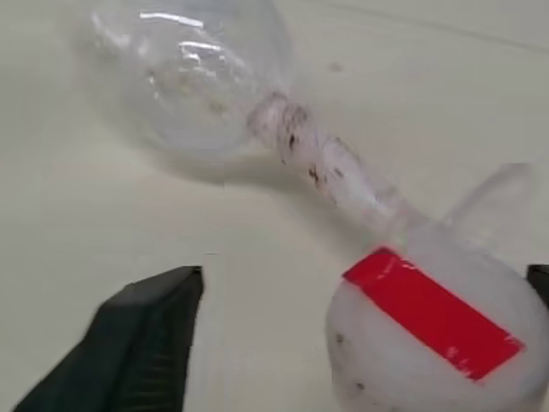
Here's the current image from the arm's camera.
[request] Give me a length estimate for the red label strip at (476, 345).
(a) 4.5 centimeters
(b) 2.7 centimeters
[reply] b
